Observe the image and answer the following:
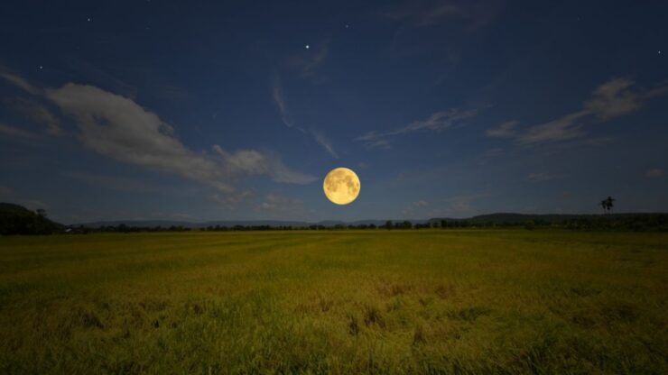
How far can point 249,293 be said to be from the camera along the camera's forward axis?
955 cm

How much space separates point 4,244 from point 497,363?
5882 centimetres

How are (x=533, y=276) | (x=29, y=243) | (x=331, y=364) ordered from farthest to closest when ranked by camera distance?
(x=29, y=243), (x=533, y=276), (x=331, y=364)

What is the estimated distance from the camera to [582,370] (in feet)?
13.1

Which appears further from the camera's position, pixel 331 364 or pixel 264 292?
pixel 264 292

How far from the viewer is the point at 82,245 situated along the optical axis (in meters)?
36.6

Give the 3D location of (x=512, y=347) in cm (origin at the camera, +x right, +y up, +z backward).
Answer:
(300, -270, -475)

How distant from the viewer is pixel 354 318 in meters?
6.63

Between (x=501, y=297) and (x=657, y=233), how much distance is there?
223 feet

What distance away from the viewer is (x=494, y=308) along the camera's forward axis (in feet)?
23.5

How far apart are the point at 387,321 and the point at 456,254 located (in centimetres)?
1722

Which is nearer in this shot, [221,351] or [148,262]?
[221,351]

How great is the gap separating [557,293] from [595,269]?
738 cm

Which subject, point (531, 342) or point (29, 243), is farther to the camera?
point (29, 243)

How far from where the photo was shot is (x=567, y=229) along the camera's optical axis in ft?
259

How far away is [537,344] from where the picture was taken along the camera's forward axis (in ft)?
15.8

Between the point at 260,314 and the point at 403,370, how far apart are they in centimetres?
418

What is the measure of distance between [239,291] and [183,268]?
8.46 metres

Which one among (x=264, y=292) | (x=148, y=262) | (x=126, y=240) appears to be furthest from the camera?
(x=126, y=240)

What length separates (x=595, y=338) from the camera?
501 cm

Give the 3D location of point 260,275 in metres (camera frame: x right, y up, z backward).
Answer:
(-3.52, -4.21, -13.52)

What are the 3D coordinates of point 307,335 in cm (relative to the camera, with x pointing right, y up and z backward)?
(-50, -281, -536)

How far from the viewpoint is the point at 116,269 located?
50.8 feet
